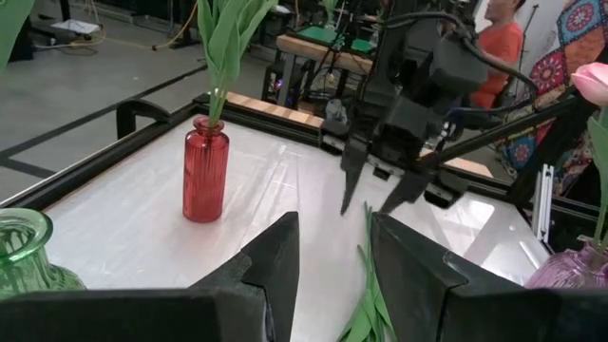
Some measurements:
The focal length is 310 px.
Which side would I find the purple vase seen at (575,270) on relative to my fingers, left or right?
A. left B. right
B.
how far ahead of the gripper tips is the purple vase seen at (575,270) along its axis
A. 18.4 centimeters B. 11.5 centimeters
A.
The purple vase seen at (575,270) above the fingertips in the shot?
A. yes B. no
B.
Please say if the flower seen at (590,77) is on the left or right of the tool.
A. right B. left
A.
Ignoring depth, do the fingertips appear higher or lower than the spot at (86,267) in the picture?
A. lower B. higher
B.
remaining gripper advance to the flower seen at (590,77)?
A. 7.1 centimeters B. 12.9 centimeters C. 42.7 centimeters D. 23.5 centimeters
D.
